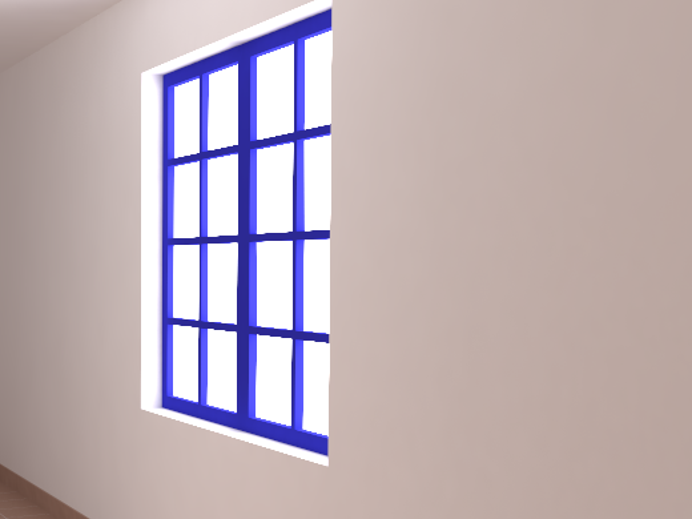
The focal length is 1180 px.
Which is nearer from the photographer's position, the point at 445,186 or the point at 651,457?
the point at 651,457

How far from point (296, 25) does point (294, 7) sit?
206 millimetres

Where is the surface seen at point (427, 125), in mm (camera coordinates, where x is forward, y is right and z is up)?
(3119, 216, 351)

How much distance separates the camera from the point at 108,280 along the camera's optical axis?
549 cm

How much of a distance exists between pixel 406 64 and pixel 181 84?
6.59 feet

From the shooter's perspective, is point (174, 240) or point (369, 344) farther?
point (174, 240)

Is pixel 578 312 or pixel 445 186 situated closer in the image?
pixel 578 312

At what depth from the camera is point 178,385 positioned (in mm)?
5170

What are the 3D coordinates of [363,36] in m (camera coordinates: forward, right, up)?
(3.42, 0.05, 0.64)

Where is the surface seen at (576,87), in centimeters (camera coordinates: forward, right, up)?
(259, 51, 38)

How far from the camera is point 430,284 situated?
10.2 ft

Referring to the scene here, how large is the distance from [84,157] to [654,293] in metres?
3.99

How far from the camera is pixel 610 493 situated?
246 centimetres

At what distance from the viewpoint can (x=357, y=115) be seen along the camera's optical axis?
11.3 ft

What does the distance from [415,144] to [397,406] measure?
717 millimetres

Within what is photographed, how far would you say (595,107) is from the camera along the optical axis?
2.53m

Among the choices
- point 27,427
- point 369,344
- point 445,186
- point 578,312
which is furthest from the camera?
point 27,427

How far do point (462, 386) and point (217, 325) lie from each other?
1828 millimetres

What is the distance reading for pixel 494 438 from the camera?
2833 millimetres

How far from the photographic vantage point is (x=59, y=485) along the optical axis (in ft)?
20.3

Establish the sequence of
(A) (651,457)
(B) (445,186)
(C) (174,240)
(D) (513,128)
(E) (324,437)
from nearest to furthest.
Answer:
(A) (651,457)
(D) (513,128)
(B) (445,186)
(E) (324,437)
(C) (174,240)

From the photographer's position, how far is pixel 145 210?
5.11 meters

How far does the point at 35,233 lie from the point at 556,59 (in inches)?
180
